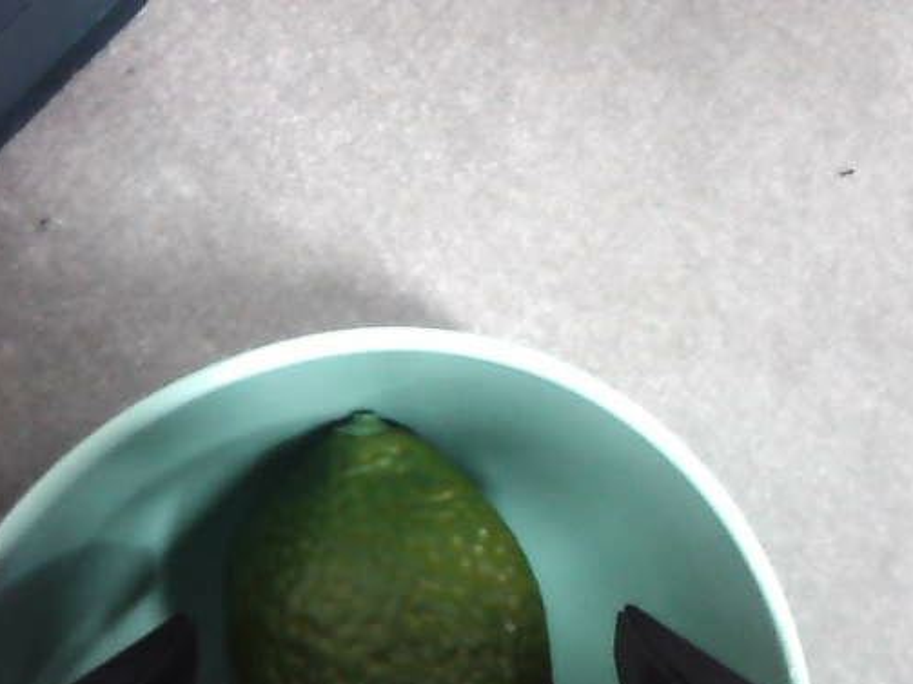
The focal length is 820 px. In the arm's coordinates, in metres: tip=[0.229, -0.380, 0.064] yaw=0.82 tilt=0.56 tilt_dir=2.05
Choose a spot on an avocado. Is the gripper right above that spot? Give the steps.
Avocado: pixel (389, 639)
Going straight down, the gripper lands at: (415, 634)
Offset right in the image ≈ -0.007 m
Offset up in the image ≈ 0.000 m
Image right, in the arm's axes = (cos(yaw), sin(yaw)) = (cos(0.82), sin(0.82)) = (0.682, 0.731)
Image up, in the arm's axes = (-sin(yaw), cos(yaw)) = (-0.731, 0.682)
Move = offset right × image right + offset up × image up = -0.007 × (0.682, 0.731) + 0.000 × (-0.731, 0.682) = (-0.005, -0.005) m
Goal = tip + move = (0.229, -0.380) + (-0.005, -0.005) = (0.224, -0.385) m
Distance to move = √((-0.005)² + (-0.005)²) = 0.007 m
Lined up (within 0.02 m)? 0.007 < 0.02, so yes
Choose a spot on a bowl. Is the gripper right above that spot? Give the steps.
Bowl: pixel (111, 545)
Going straight down, the gripper lands at: (415, 634)
Offset right in the image ≈ -0.045 m
Offset up in the image ≈ 0.013 m
Image right, in the arm's axes = (cos(yaw), sin(yaw)) = (cos(0.82), sin(0.82)) = (0.682, 0.731)
Image up, in the arm's axes = (-sin(yaw), cos(yaw)) = (-0.731, 0.682)
Move = offset right × image right + offset up × image up = -0.045 × (0.682, 0.731) + 0.013 × (-0.731, 0.682) = (-0.040, -0.024) m
Goal = tip + move = (0.229, -0.380) + (-0.040, -0.024) = (0.189, -0.404) m
Distance to move = √((-0.040)² + (-0.024)²) = 0.047 m
Lined up (within 0.02 m)? 0.047 ≥ 0.02, so no
